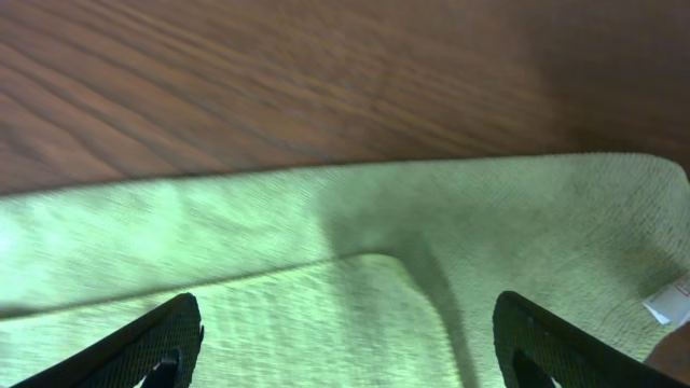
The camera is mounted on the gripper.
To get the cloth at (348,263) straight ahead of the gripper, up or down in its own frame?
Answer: Down.
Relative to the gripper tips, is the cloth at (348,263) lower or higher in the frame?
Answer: Higher.
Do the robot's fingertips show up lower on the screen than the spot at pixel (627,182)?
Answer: Yes.
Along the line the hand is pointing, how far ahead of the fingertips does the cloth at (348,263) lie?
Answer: Approximately 0.064 m.
